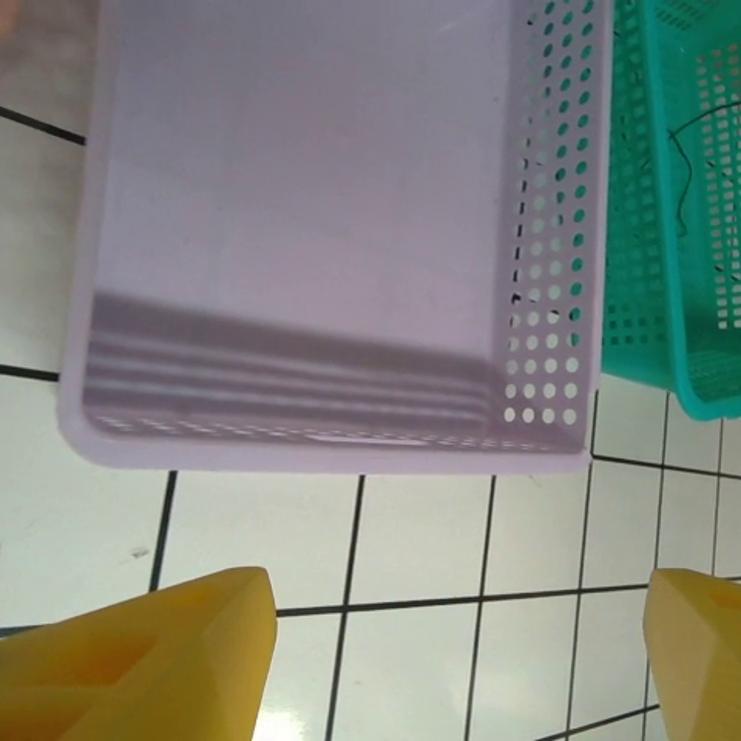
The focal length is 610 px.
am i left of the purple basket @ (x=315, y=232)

No.

